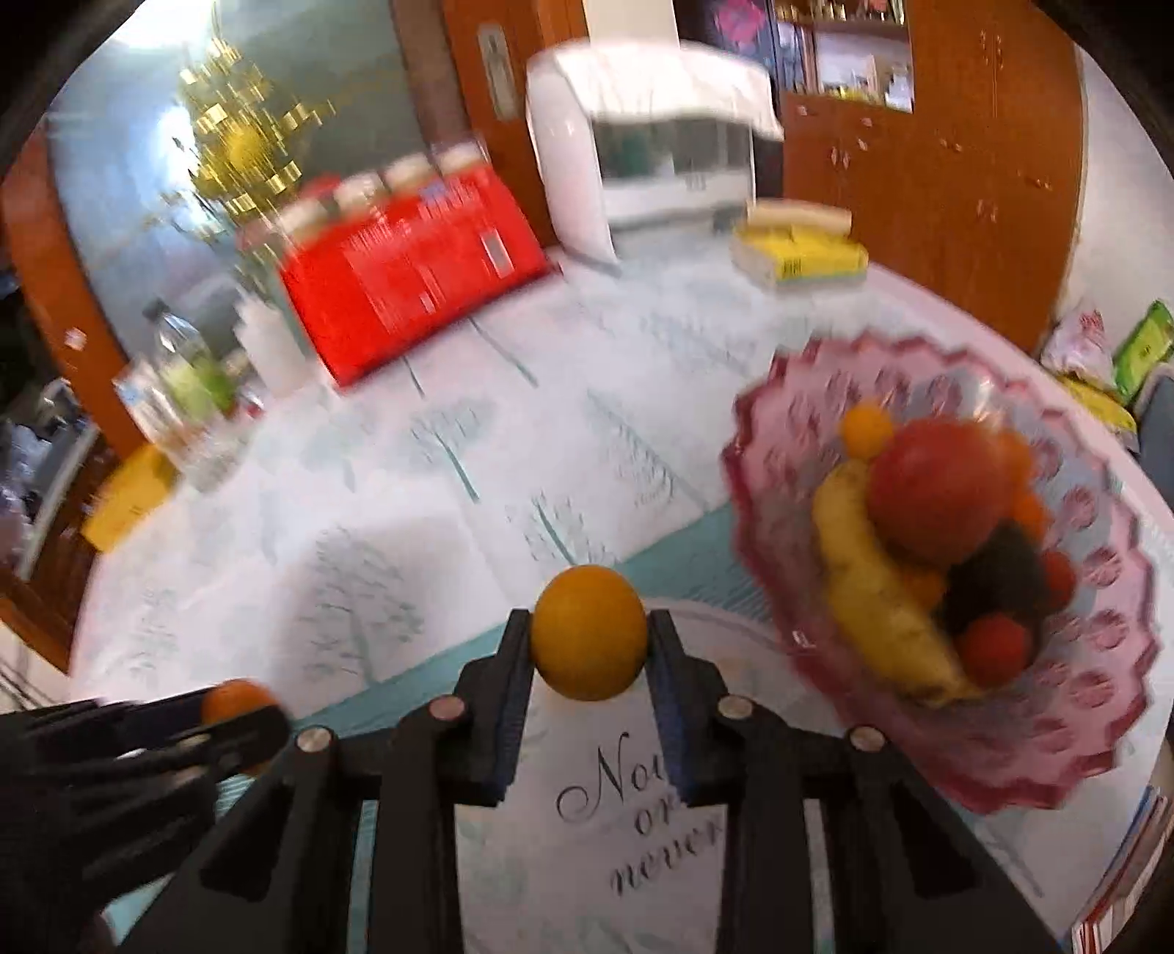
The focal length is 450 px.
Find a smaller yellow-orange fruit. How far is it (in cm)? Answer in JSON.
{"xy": [588, 627], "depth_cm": 10.1}
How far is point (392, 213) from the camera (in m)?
0.35
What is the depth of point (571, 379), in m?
0.35
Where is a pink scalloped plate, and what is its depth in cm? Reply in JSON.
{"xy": [780, 422], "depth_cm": 20.7}
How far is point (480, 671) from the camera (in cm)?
9.1
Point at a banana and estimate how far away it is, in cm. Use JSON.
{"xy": [886, 627], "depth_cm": 12.9}
